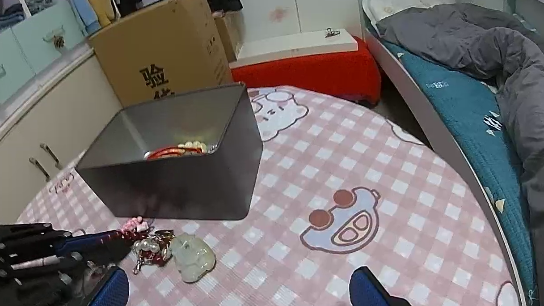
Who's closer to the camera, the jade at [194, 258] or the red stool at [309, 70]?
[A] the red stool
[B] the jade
[B]
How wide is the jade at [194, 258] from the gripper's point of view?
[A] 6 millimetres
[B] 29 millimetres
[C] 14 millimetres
[B]
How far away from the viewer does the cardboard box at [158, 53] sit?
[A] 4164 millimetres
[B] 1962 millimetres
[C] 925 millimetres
[C]
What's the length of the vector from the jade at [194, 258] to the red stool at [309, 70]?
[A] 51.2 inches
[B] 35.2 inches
[A]
